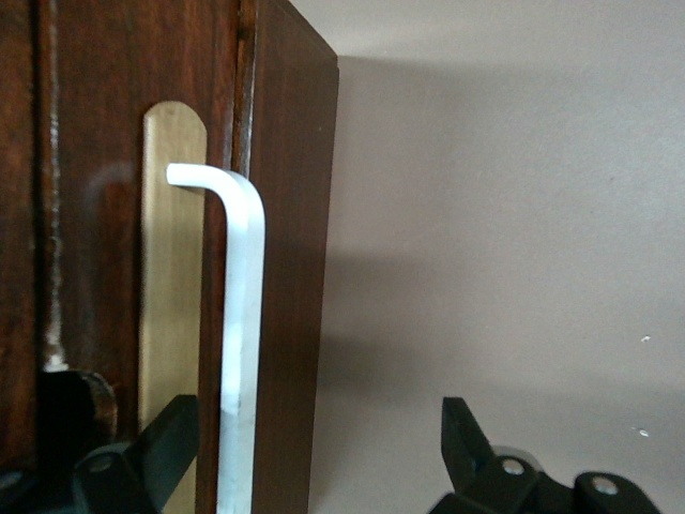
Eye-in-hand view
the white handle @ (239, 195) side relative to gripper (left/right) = left
